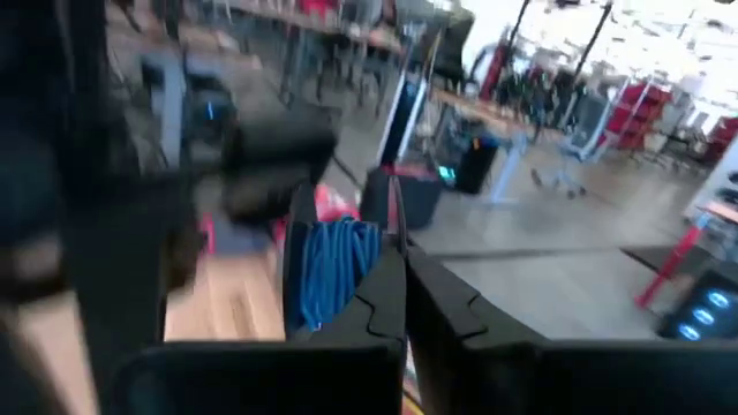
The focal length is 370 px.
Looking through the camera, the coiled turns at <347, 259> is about 11.8 cm away.
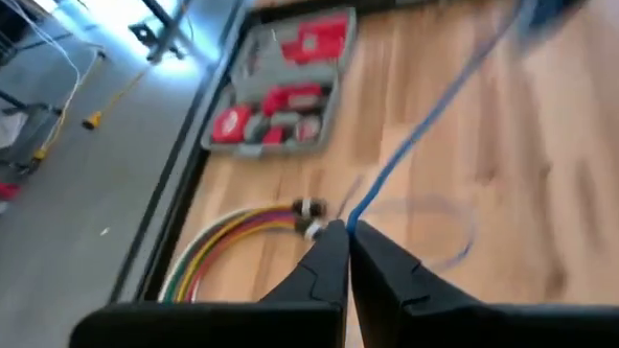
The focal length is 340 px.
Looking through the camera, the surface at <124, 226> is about 176.1 cm away.
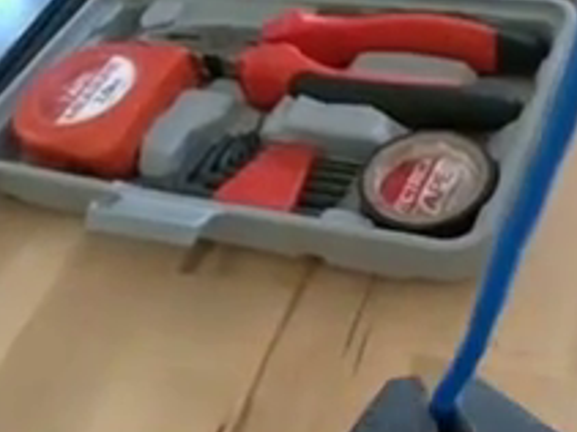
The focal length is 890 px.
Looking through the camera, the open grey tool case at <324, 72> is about 31.2 cm away.
